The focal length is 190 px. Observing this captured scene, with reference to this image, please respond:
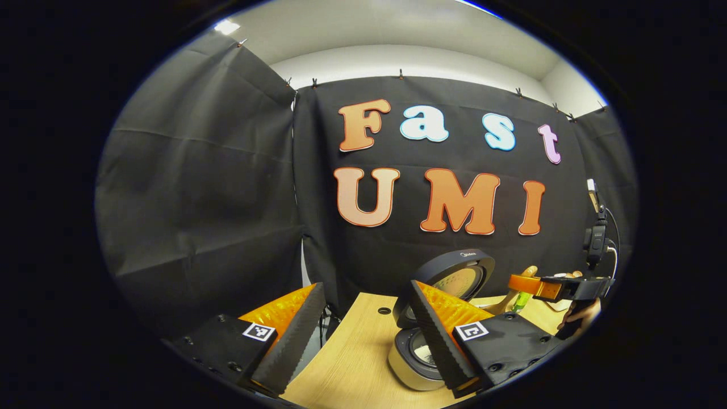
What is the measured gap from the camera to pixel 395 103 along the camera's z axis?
818 mm

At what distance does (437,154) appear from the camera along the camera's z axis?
77.6 cm

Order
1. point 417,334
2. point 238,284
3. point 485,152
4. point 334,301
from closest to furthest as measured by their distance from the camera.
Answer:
point 417,334 < point 238,284 < point 485,152 < point 334,301

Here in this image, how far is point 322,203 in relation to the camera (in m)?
1.015

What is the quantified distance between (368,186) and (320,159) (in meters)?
0.357

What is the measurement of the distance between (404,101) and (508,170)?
2.202 ft

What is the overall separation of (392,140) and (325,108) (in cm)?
48.9

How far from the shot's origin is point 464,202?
74.2 cm

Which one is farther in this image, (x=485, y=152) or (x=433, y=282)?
(x=485, y=152)

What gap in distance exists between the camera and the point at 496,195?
0.693 m

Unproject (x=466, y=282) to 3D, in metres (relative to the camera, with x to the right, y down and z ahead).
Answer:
(0.238, 0.197, 0.341)

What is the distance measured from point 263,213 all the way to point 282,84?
88.8 cm

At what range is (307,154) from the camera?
0.983m

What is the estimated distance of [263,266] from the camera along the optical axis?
0.696m

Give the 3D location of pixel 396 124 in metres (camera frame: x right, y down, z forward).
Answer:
(0.165, -0.482, 0.827)

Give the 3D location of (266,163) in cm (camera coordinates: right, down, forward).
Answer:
(-47.1, -23.9, 76.6)

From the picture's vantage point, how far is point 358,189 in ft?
3.003

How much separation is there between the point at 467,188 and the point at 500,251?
0.403 m

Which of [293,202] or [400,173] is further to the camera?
[293,202]

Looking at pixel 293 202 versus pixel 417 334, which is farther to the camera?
pixel 293 202

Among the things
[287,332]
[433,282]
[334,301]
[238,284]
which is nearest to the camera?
[287,332]

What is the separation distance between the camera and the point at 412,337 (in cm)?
30.9

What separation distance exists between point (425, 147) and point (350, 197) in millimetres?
471
